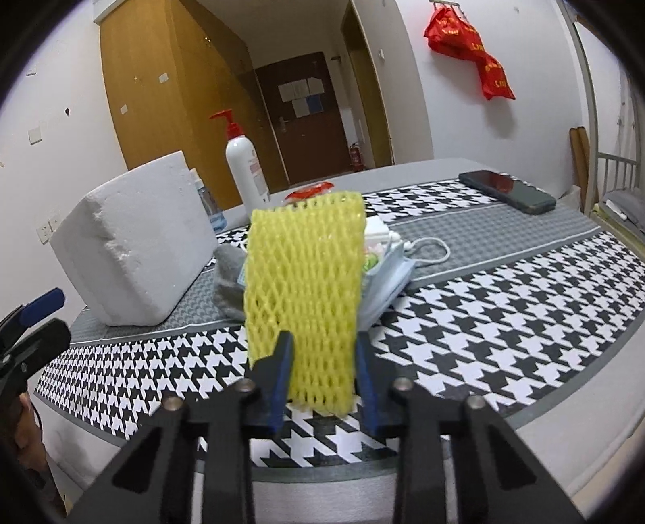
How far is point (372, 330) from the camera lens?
15.9cm

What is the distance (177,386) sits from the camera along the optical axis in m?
0.153

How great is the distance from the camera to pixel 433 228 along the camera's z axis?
24.6 cm

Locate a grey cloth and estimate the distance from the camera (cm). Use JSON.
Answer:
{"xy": [228, 282], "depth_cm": 18.5}

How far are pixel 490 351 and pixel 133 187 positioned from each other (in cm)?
33.7

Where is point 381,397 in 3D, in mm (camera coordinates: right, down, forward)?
(20, 41, 74)

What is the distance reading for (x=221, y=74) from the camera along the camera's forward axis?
150.8 centimetres

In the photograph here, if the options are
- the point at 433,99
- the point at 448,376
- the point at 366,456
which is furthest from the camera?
the point at 433,99

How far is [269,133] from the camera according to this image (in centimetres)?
301.6

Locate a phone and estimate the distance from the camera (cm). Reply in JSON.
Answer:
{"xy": [507, 190], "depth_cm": 25.9}

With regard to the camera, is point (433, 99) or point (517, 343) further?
point (433, 99)

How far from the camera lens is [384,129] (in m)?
2.347

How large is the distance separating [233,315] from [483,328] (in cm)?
19.1

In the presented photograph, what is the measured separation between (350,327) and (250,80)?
3579 millimetres

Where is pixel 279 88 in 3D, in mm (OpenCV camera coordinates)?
(-654, -2772, 2876)

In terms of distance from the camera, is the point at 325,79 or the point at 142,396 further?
the point at 325,79

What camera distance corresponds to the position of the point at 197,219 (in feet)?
0.992

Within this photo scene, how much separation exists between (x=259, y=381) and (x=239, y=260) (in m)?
0.117

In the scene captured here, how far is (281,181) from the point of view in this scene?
3.231m

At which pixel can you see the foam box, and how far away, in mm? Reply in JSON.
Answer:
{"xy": [133, 242], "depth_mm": 192}

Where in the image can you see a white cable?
(431, 254)

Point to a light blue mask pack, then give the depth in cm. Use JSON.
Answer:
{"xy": [386, 282], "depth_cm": 15.9}

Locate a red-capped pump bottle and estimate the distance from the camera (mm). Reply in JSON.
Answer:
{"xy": [244, 169], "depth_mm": 342}
